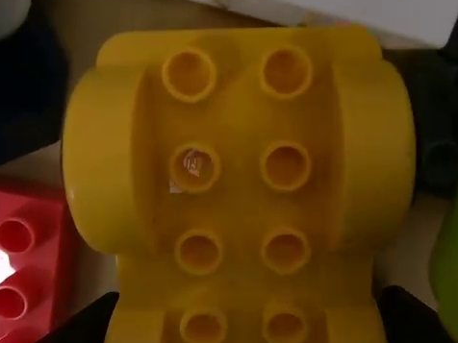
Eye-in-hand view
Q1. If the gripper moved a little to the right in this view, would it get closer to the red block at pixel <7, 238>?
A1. no

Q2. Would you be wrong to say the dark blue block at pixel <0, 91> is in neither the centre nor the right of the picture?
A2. no

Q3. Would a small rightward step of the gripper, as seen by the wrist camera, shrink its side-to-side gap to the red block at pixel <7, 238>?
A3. no

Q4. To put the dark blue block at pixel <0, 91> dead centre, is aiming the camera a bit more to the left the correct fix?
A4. yes

